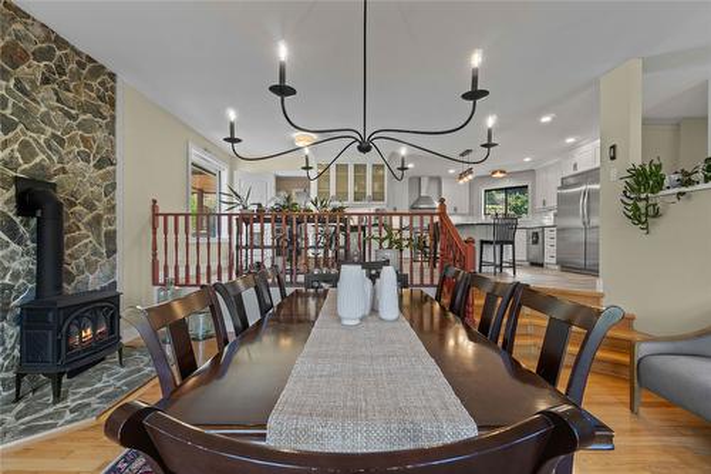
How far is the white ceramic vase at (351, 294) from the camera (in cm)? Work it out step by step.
Opposite edges: (351, 264), (351, 325)
Physical size ≈ 22.7 cm
Size in the image = 325 - 264 = 61 px
Focal length ≈ 350 px
Depth = focal length * physical size / size in the image = 350 * 22.7 / 61 = 130.2 cm
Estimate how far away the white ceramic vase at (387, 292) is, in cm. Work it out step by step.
Opposite edges: (385, 265), (389, 320)
Physical size ≈ 21.9 cm
Size in the image = sqrt((389 - 385)^2 + (320 - 265)^2) = 55 px
Depth = focal length * physical size / size in the image = 350 * 21.9 / 55 = 139.4 cm
